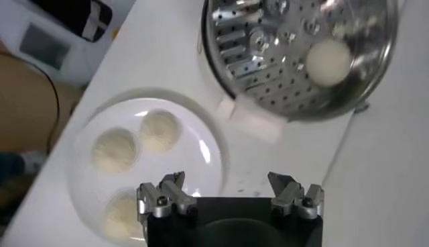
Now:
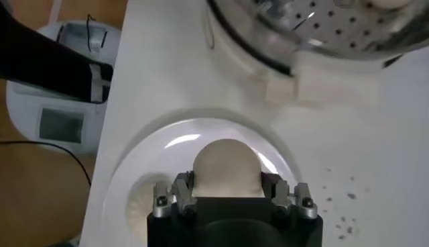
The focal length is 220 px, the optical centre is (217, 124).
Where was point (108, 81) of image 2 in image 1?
[104, 27]
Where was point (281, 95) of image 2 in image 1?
[227, 112]
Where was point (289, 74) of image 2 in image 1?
[234, 99]
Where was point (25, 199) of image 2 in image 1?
out of view
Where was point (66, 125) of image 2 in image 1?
[49, 48]
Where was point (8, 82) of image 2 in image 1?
out of view
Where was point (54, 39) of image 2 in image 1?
out of view
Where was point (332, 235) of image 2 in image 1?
hidden
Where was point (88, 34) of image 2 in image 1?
out of view
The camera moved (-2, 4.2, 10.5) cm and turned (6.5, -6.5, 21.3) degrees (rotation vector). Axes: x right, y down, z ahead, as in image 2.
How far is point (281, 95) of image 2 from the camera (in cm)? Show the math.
Same point in image 1: (227, 112)
Lens distortion: small
With the camera's turn undone = (227, 112) rotated by (-6.5, 6.5, -21.3) degrees = (251, 129)
Shift in y = 129 - 95 = 34 px
Pixels from centre = 129 - 124 = 5 px
Depth = (focal length · move down - pixels from centre · move ahead) / shift = (220 · 4.2 - 5 · 10.5) / 34 = (924 - 52.5) / 34 = 871.5 / 34 = 25.6 cm
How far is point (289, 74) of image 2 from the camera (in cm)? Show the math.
Same point in image 1: (234, 99)
Lens distortion: small
With the camera's turn undone = (234, 99) rotated by (-6.5, 6.5, -21.3) degrees = (253, 114)
Shift in y = 114 - 74 = 40 px
Pixels from centre = 114 - 124 = -10 px
Depth = (focal length · move down - pixels from centre · move ahead) / shift = (220 · 4.2 - (-10) · 10.5) / 40 = (924 - (-105)) / 40 = 1029 / 40 = 25.7 cm
